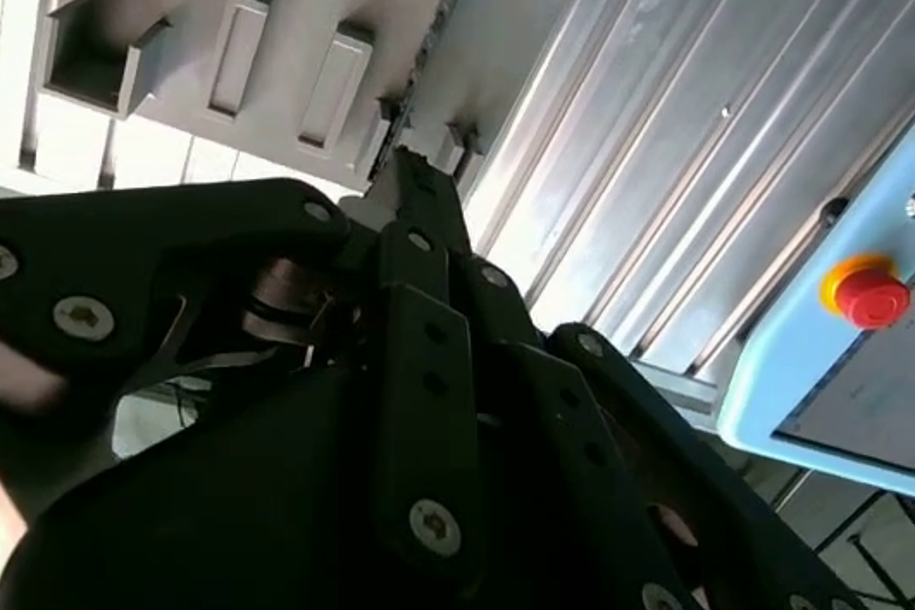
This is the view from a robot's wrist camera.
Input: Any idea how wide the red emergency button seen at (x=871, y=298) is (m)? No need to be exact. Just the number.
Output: 0.03
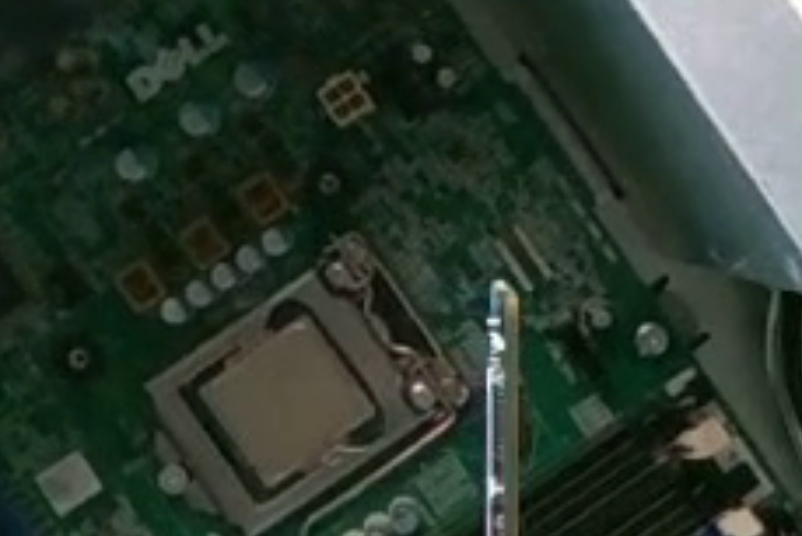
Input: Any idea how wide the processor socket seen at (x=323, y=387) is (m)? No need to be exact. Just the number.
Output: 0.07
